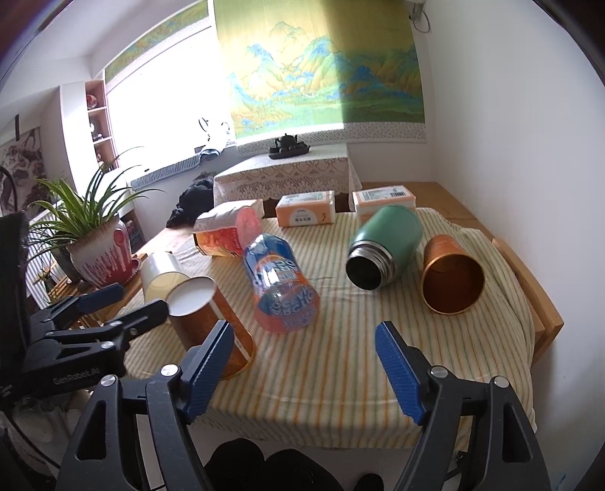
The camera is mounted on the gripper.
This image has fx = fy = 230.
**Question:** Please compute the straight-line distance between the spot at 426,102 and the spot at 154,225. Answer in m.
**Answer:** ~2.90 meters

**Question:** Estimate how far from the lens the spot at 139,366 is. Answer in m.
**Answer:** ~0.22 meters

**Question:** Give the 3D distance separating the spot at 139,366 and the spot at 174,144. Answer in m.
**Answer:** ~2.92 meters

